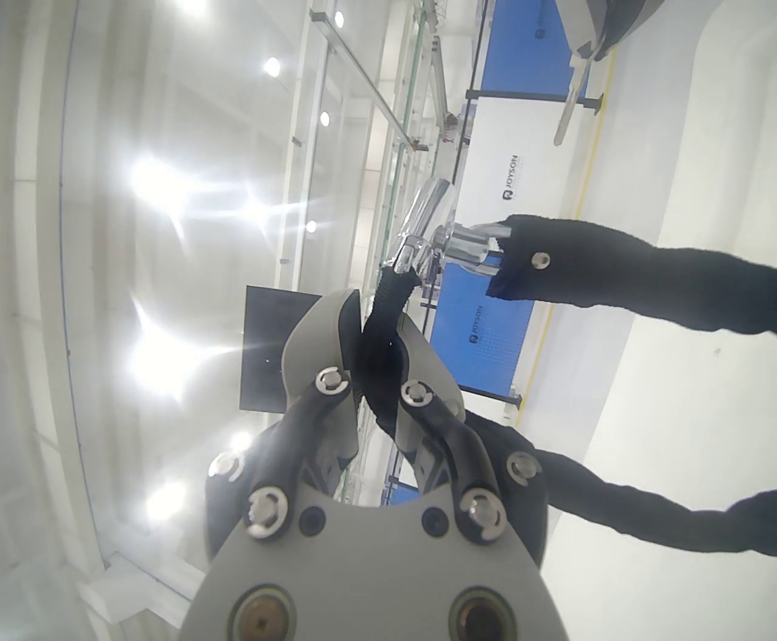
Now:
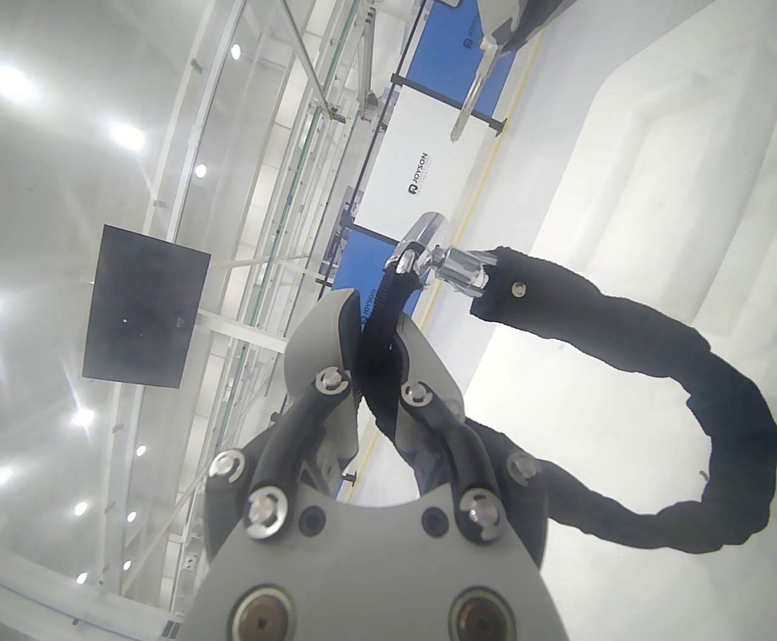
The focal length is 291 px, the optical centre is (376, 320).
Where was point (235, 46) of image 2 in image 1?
[324, 114]
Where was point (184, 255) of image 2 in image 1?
[306, 300]
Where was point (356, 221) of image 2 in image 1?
hidden
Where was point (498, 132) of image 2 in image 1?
[596, 111]
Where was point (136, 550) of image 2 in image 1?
hidden
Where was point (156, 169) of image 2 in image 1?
[278, 234]
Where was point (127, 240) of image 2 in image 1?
[263, 295]
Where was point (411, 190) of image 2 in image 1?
[506, 196]
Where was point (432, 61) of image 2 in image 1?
[505, 63]
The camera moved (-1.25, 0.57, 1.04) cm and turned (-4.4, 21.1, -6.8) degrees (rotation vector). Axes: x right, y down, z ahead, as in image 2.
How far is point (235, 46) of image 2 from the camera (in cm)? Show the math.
Same point in image 1: (324, 114)
Lens distortion: too large to triangulate
Depth by eye ≈ 359.3 cm
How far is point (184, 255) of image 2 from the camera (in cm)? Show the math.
Same point in image 1: (306, 300)
Lens distortion: small
With the camera's turn undone = (306, 300) rotated by (4.4, -21.1, 6.8) degrees = (179, 254)
Parallax in x = 179 - 184 = -5 px, too small to triangulate
Depth by eye ≈ 286.3 cm
